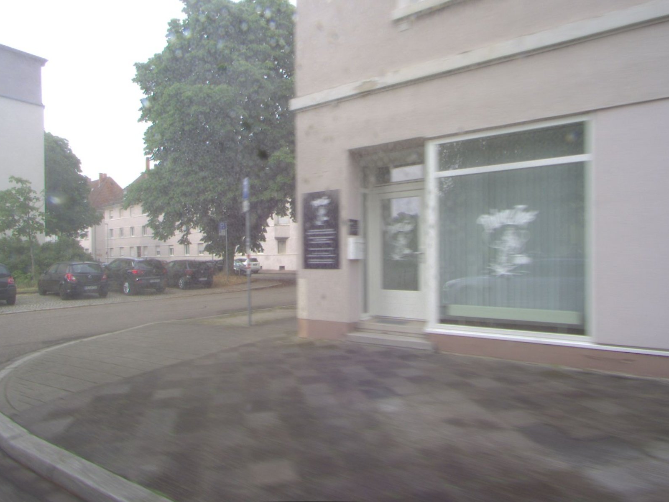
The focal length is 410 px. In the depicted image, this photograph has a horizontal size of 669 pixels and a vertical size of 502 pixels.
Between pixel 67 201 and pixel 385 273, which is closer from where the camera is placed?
pixel 385 273

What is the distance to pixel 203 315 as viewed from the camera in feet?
33.5

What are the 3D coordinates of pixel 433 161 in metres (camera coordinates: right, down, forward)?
(1.41, -1.23, 6.02)

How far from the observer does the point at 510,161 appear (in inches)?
217

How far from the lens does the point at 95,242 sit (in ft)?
235

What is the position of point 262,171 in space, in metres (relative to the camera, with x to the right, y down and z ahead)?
(-3.86, -4.06, 21.82)

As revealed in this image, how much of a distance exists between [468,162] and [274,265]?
3957cm

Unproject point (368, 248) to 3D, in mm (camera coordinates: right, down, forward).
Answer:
(600, -42, 7247)

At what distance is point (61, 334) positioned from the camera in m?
7.65

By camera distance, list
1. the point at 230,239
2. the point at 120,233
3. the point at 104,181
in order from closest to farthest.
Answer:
the point at 230,239 < the point at 120,233 < the point at 104,181

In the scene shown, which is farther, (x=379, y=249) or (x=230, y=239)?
(x=230, y=239)

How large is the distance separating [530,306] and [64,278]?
16822 millimetres

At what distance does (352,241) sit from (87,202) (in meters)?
36.5

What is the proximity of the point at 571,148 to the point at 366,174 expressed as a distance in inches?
122

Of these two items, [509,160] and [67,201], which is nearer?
[509,160]

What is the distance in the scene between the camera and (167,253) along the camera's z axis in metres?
57.0

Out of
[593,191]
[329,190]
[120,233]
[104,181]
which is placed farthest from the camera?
[104,181]

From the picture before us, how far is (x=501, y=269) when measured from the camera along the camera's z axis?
18.3 ft

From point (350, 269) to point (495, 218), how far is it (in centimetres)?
227

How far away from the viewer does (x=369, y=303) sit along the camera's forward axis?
7.26 m

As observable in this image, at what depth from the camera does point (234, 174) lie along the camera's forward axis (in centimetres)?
2456

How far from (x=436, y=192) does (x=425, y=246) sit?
43.6 inches

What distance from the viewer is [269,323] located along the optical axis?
8289mm
